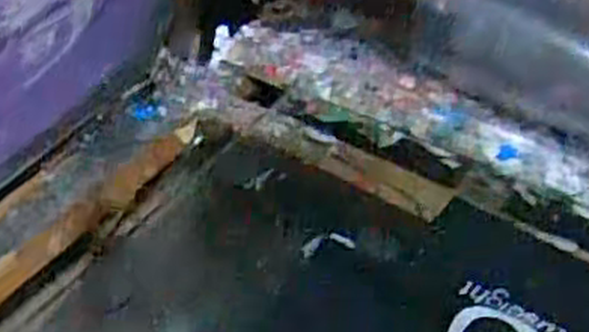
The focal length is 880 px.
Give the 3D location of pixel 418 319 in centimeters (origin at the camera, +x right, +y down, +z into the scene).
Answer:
(8.4, 10.4, 60.2)

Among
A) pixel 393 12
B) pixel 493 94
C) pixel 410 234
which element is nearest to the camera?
pixel 410 234

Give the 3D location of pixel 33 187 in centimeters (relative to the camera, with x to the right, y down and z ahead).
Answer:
(-21.4, 1.8, 71.7)

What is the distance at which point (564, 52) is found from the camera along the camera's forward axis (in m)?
0.72

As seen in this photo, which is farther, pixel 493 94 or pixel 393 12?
pixel 393 12

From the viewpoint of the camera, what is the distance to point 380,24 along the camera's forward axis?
832mm

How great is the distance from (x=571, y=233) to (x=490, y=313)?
0.11 meters

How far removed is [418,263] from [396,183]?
8.0 centimetres

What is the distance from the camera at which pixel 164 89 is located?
787 mm

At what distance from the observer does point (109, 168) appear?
29.60 inches

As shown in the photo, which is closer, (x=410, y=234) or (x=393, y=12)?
(x=410, y=234)

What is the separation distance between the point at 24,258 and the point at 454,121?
0.36 metres

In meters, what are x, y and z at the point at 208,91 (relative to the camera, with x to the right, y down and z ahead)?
(-0.079, -0.068, 0.803)

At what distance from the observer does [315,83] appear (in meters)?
0.78

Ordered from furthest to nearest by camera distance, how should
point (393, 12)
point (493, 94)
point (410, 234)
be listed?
1. point (393, 12)
2. point (493, 94)
3. point (410, 234)

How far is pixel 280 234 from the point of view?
2.210 feet

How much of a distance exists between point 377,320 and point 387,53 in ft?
0.92

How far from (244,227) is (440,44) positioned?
0.25 m

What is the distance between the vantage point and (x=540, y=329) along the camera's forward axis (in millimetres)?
572

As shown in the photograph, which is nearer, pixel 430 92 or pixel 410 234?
pixel 410 234

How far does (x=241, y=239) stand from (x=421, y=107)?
19.1 centimetres

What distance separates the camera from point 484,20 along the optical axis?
2.536 feet

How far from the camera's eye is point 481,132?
71.1 cm
